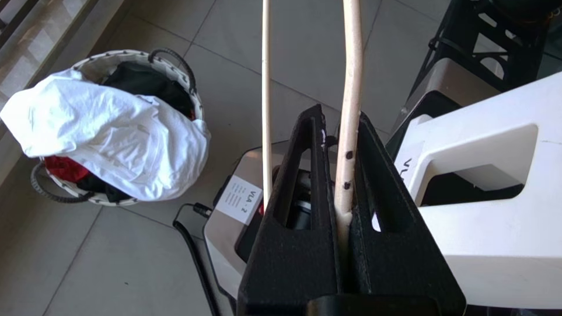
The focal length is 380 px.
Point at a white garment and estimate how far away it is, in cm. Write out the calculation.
Position in the image: (75, 118)
Endpoints: (89, 170), (121, 90)
Apparent size = √((121 - 89)² + (170 - 90)²) = 86 px
Physical size ≈ 19.0 cm
Depth = focal length × physical size / apparent size = 380 × 19.0 / 86 = 84.0 cm
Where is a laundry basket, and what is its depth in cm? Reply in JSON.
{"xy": [96, 68], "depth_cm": 90.8}
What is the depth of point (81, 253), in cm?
108.4
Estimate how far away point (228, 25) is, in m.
1.383
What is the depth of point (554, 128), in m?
0.263
